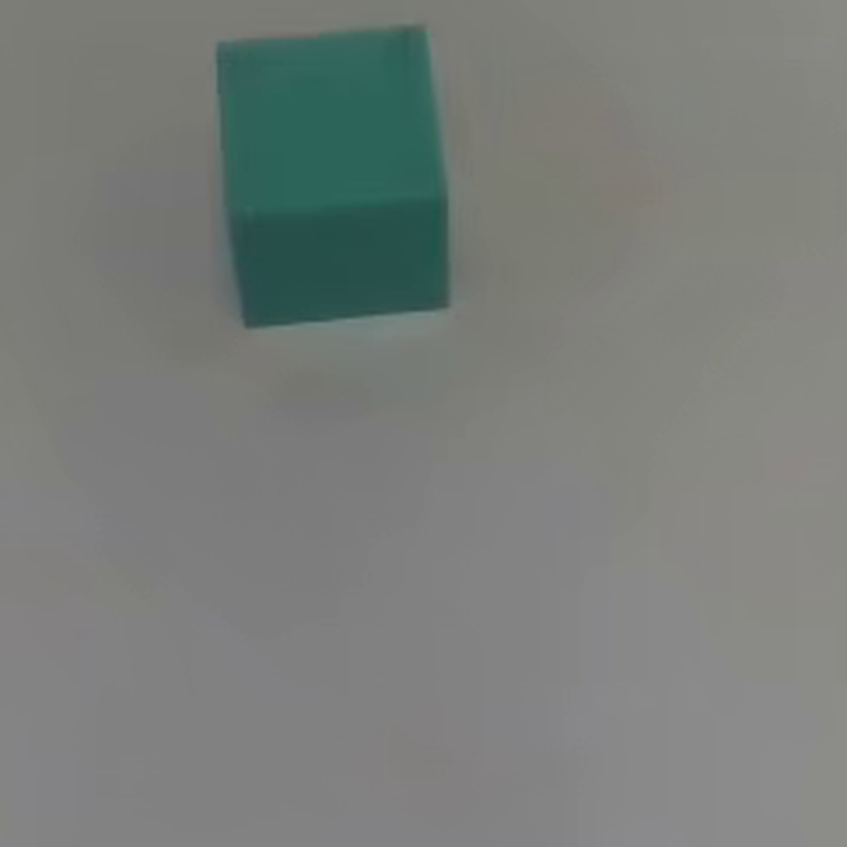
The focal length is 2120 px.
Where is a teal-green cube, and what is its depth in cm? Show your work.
Pixel: (337, 173)
Edge pixels: (323, 33), (345, 319)
Apparent size = sqrt((345 - 323)**2 + (319 - 33)**2) = 287 px
Physical size ~ 5.5 cm
Depth = focal length * physical size / apparent size = 2120 * 5.5 / 287 = 40.6 cm
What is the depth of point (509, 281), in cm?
41.1
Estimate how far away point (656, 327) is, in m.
0.40
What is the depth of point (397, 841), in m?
0.35
